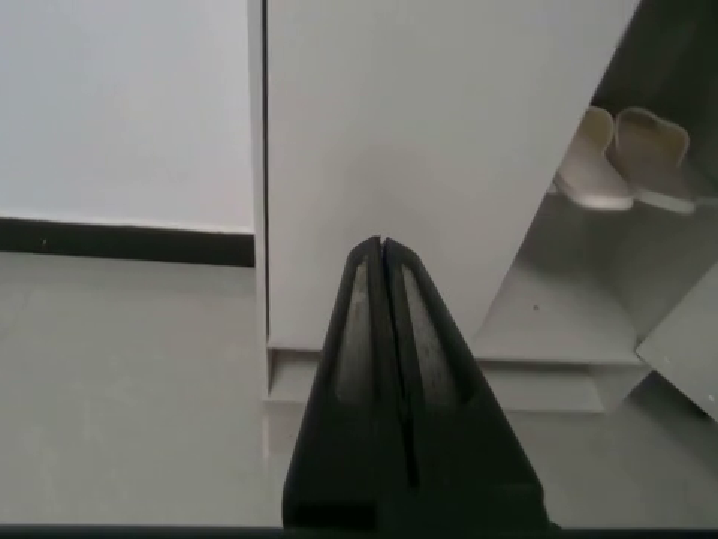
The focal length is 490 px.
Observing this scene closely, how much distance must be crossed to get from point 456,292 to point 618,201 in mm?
200

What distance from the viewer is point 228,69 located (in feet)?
2.263

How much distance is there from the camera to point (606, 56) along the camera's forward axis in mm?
385

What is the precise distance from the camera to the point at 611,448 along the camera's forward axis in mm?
782

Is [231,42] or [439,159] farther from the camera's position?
[231,42]

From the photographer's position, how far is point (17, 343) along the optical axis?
769 mm

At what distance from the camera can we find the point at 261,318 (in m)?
0.572

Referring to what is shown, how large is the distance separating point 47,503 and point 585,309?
81.8 centimetres

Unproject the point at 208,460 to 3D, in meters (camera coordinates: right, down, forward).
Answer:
(-0.214, 0.270, 0.684)

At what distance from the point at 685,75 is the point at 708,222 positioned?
218 millimetres

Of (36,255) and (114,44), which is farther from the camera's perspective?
(36,255)

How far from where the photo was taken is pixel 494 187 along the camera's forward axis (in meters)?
0.467

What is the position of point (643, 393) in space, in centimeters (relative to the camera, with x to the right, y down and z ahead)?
(49.5, 21.5, 86.3)

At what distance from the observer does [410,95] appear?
0.394m

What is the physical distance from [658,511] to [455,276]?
513 millimetres

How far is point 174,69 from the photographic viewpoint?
27.02 inches

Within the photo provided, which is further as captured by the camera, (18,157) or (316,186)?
(18,157)
